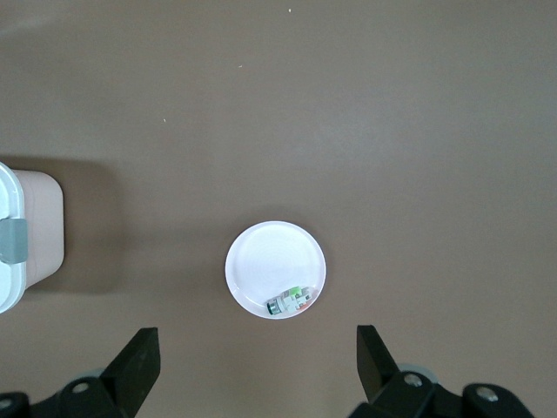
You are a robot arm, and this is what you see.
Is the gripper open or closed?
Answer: It looks open.
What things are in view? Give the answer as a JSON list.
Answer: ["white round plate", "small white item with green print", "white container with a grey-blue clip", "black gripper fingers", "brownish-grey surface"]
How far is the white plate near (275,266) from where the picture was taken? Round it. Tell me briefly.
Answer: 25 inches from the camera.
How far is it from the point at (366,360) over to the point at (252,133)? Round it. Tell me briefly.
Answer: About 21 inches.
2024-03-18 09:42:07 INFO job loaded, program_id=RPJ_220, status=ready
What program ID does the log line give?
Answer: RPJ_220
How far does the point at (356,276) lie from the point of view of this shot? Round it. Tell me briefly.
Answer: Roughly 25 inches from the viewpoint.
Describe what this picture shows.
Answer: Two black gripper fingers reach over a plain brownish-grey surface that holds a white round plate with a small printed item on it, with part of a white container at the left edge.
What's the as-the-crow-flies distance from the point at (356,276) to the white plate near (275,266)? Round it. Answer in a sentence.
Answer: The distance is about 6 inches.
